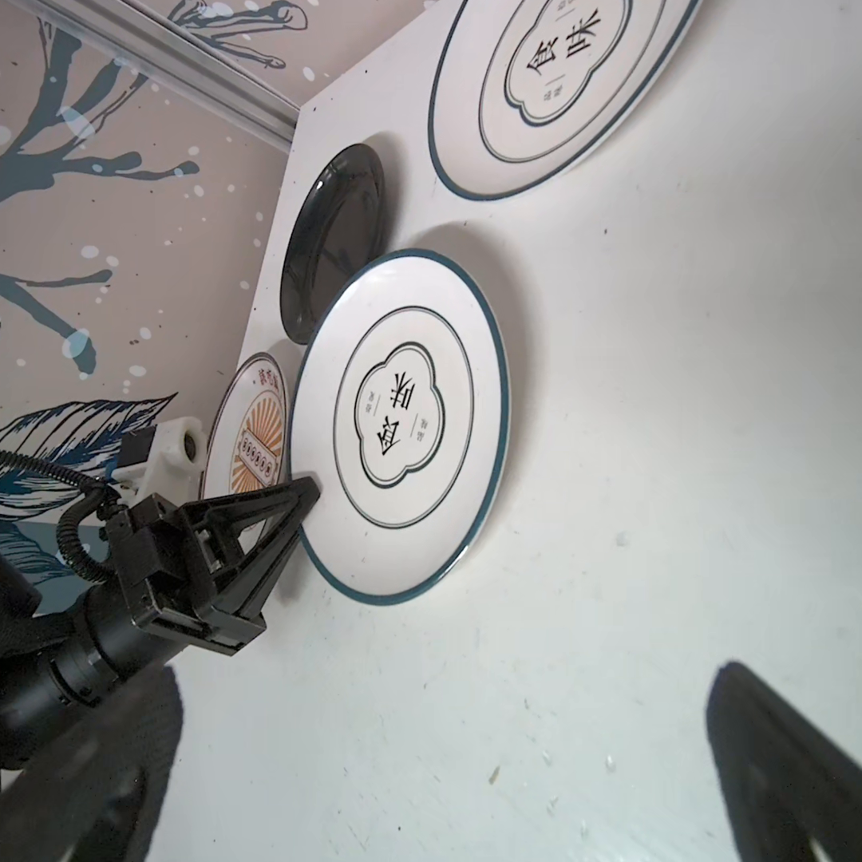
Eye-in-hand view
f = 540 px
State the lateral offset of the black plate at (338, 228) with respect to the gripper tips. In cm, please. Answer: Left: 7.8 centimetres
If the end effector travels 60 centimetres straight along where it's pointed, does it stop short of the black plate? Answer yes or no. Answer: No
